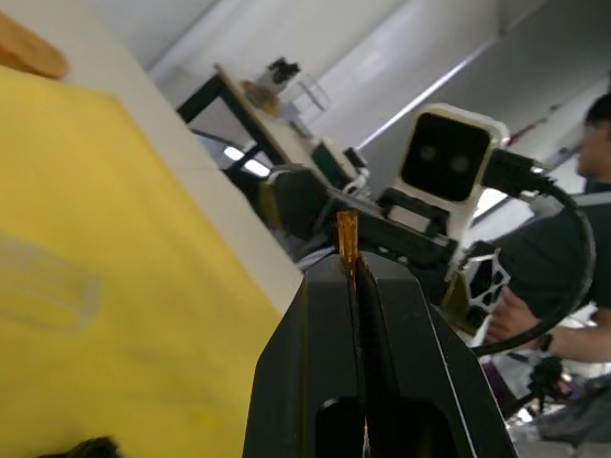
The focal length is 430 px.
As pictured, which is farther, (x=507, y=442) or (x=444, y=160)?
(x=444, y=160)

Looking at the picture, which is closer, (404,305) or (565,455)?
(404,305)

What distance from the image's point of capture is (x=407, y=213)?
0.751 feet

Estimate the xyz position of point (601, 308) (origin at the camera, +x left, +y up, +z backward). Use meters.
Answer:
(-0.666, -0.178, -0.954)

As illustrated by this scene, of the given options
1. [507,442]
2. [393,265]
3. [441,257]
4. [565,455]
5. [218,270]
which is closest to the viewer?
[507,442]

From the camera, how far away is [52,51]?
19.57 inches

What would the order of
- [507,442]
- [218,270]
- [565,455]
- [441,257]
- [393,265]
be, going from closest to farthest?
[507,442], [393,265], [441,257], [565,455], [218,270]

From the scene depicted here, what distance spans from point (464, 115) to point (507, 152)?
0.029m

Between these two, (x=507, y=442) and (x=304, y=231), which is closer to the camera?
(x=507, y=442)

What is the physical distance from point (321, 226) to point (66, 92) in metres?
0.390

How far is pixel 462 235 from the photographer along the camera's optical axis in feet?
0.769

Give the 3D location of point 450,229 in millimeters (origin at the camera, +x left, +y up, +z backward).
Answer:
(-79, 0, -235)

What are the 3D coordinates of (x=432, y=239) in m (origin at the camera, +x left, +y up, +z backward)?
(-0.063, -0.005, -0.213)

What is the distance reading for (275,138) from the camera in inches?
50.96

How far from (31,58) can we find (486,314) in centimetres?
48.7

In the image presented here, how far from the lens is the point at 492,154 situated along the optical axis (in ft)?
0.734

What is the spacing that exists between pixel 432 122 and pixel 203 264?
310mm

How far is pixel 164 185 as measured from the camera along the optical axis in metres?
0.522

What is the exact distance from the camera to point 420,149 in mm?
240

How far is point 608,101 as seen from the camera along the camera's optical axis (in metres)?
0.980

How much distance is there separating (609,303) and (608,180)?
0.914 feet

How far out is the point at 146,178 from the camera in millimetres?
497

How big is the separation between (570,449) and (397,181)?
1.012 feet
